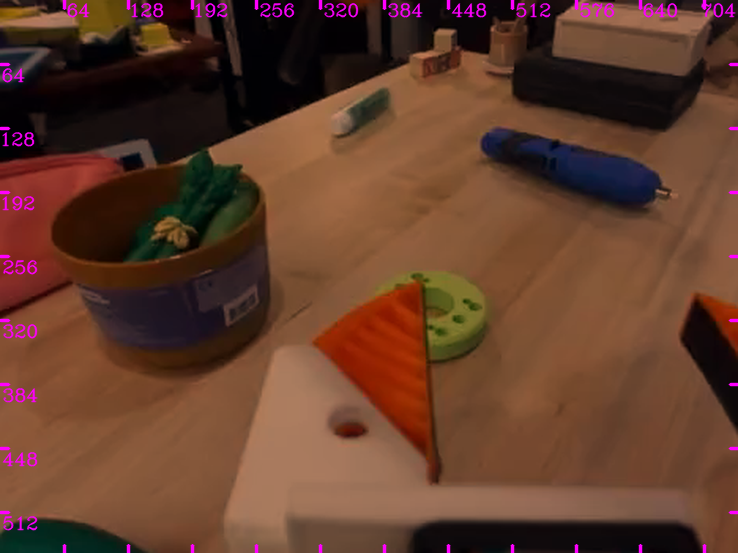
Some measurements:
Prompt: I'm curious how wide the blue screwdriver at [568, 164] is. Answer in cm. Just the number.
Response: 4.6

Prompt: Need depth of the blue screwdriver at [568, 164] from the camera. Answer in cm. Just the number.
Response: 60.0

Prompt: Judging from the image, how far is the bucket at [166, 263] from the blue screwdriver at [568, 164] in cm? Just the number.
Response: 41.6

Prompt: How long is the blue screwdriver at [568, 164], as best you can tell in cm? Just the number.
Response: 21.2

